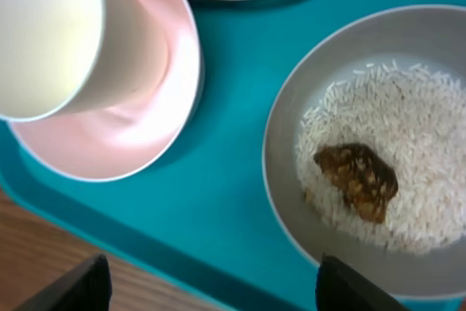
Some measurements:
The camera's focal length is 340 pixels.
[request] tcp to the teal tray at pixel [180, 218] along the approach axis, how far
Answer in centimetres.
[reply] About 10.9 centimetres
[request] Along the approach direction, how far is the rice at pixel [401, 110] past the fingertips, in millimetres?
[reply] About 84 millimetres
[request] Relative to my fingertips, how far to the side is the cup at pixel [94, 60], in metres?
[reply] Left 0.043 metres
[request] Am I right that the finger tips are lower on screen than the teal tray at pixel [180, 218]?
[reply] Yes
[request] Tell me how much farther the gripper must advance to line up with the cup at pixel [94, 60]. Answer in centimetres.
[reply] About 5.3 centimetres
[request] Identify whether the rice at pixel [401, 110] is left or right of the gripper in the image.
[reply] Right
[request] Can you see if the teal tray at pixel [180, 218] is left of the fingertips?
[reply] Yes
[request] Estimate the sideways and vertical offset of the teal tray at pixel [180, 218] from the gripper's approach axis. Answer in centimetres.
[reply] Left 2.1 centimetres / down 6.0 centimetres
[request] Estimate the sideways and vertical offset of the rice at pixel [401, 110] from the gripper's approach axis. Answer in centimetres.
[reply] Right 9.1 centimetres / up 2.1 centimetres
